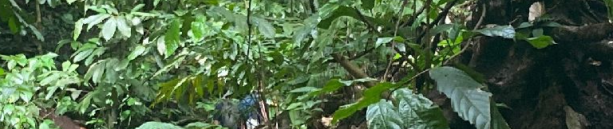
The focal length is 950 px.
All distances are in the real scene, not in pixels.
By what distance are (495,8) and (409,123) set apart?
0.90 meters

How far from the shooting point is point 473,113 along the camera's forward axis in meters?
2.94

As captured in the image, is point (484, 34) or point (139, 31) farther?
point (139, 31)

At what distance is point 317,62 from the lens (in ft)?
16.1

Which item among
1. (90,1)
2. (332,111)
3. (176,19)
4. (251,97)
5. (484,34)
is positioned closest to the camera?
(484,34)

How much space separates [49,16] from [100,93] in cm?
241

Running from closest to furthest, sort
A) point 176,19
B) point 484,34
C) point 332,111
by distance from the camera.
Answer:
point 484,34 → point 176,19 → point 332,111

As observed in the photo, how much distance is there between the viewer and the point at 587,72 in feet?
11.5

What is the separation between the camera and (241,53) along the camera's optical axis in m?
5.43

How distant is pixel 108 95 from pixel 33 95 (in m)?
1.30

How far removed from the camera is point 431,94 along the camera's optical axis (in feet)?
12.1

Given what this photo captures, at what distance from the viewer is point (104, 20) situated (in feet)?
22.9

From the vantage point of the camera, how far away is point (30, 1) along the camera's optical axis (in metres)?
10.4

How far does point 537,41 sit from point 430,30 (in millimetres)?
436

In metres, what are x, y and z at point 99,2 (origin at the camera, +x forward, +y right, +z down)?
(8.24, -1.82, -0.55)

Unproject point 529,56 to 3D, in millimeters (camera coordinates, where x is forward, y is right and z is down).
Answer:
(3538, 789, -28)

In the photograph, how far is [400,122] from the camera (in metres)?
2.98

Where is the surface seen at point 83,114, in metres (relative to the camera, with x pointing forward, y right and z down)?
(9.88, -2.36, 0.53)

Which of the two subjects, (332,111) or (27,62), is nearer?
(332,111)

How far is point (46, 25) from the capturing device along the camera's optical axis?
34.7ft

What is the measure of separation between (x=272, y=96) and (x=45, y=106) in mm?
3783

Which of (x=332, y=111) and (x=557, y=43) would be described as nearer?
(x=557, y=43)

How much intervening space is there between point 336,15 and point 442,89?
1.67 feet
